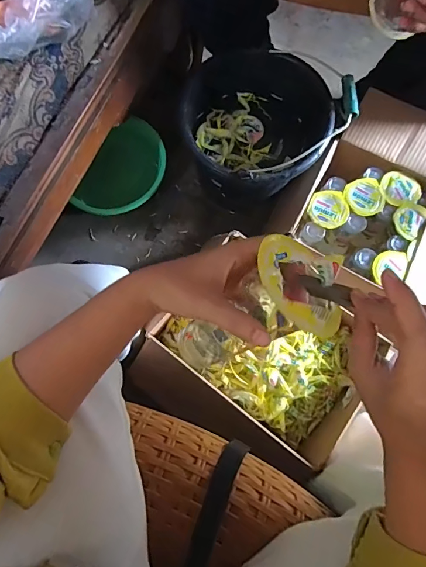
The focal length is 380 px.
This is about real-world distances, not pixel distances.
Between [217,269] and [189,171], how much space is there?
1.990 ft

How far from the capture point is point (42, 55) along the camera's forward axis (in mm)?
514

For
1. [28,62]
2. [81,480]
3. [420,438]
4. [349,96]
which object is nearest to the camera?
[420,438]

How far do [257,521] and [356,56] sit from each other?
102.9 cm

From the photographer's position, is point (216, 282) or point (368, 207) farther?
point (368, 207)

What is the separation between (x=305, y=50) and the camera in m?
0.980

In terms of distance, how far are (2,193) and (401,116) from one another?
726mm

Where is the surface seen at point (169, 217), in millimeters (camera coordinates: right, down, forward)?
(-100, -153, 854)

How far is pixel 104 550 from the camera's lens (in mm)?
366

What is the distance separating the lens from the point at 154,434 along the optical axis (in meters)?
0.451

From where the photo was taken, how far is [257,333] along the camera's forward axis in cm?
25.1

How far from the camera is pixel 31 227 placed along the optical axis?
552 millimetres

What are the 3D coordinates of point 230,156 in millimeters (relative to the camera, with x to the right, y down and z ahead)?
(34, -249, 731)

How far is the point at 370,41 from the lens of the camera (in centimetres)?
94.1

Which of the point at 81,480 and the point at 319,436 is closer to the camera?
the point at 81,480

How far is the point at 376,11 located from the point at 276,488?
21.52 inches

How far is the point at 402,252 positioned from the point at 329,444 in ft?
1.178

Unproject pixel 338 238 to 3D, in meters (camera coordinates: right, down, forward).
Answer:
(0.246, -0.093, 0.768)

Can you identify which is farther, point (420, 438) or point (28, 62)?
point (28, 62)

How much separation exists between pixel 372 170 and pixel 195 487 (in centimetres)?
63.2

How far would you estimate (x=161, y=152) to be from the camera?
789 millimetres

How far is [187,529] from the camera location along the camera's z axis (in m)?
0.423

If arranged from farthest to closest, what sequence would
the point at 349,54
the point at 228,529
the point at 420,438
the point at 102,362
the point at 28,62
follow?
the point at 349,54 > the point at 28,62 > the point at 228,529 > the point at 102,362 > the point at 420,438
